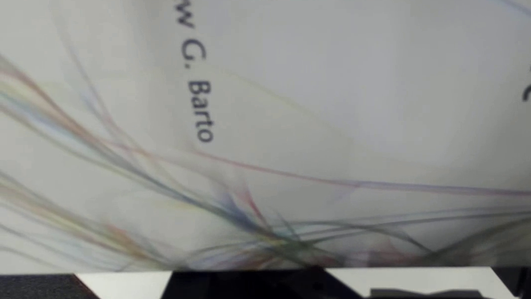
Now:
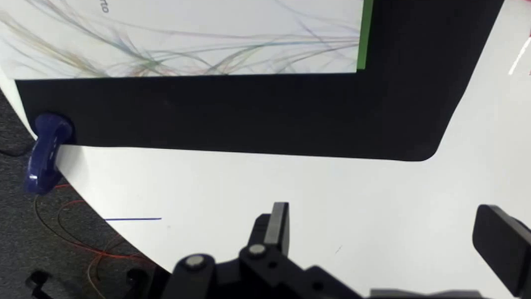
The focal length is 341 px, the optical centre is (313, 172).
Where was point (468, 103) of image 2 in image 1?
out of view
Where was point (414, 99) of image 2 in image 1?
out of view
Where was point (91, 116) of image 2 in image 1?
out of view
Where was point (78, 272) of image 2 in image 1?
out of view
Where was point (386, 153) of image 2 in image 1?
out of view
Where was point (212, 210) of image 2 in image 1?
hidden
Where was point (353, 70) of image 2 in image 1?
out of view
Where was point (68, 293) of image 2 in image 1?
out of view
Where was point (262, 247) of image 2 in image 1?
on the gripper
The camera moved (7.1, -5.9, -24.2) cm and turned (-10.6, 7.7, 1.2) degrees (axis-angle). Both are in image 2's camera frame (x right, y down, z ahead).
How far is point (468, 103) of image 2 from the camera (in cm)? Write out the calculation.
Match in image 1: out of view, so can't triangulate
Estimated depth ≈ 38.2 cm
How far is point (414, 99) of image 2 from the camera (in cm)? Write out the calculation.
Match in image 1: out of view, so can't triangulate
Estimated depth ≈ 36.8 cm
